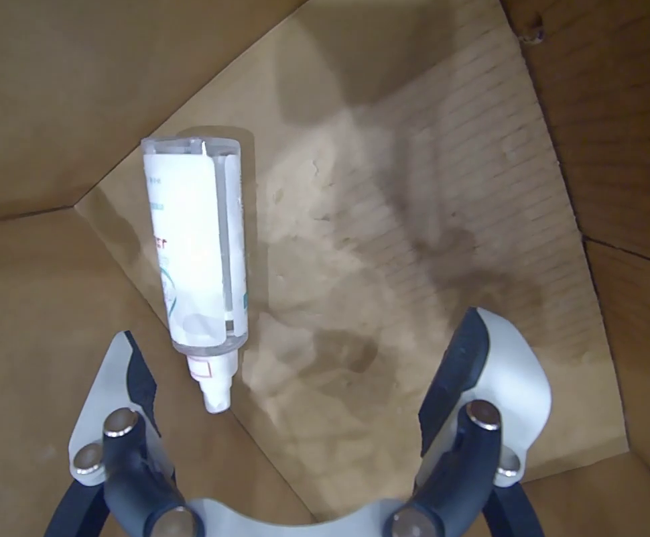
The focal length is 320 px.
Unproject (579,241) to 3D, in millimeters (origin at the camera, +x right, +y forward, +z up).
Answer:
(119, 152, 12)

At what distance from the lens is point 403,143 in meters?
0.15

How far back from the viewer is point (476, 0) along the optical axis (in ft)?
0.42

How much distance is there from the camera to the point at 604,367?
0.17m

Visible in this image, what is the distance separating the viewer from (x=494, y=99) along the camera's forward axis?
13.9 cm

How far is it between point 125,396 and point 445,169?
0.15 meters

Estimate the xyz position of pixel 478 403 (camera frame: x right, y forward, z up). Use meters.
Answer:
(0.036, 0.075, -0.032)

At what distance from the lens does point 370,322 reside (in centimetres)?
17.6

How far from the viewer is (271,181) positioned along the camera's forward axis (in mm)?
160

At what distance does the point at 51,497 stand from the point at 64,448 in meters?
0.02

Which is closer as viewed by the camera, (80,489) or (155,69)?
(80,489)

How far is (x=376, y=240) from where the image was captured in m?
0.16

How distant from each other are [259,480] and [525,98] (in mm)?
254

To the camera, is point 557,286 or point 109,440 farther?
point 557,286

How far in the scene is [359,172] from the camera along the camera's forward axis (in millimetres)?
154

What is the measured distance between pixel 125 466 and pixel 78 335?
10.9 centimetres

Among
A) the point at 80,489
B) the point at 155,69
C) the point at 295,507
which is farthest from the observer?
the point at 295,507

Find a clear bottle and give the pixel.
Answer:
(198, 259)
